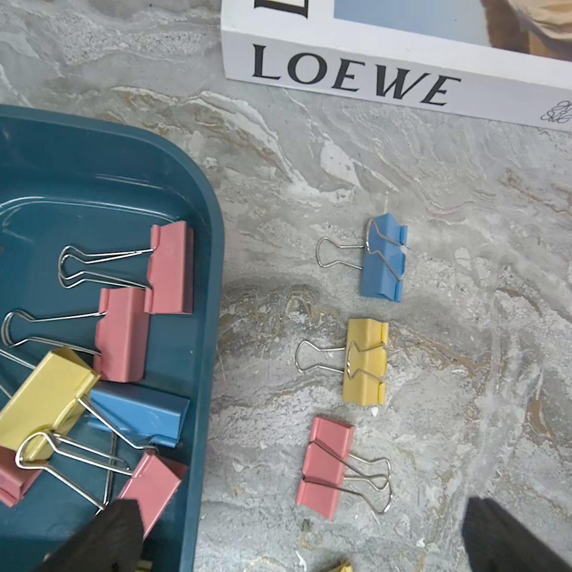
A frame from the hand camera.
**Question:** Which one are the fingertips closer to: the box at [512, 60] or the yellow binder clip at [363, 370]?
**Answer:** The yellow binder clip.

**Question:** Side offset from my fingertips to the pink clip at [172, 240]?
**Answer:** Left 3.2 inches.

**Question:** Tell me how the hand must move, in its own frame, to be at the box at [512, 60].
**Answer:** Right 5.3 inches / up 4.8 inches / forward 8.6 inches.

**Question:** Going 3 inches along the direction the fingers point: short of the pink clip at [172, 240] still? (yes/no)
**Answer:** Yes.

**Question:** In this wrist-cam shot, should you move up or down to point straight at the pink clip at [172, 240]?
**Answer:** Up.

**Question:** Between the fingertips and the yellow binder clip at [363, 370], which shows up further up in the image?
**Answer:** The yellow binder clip at [363, 370].

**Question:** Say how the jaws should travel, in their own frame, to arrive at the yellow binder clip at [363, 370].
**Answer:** Right 1.4 inches / down 1.6 inches / forward 4.8 inches.

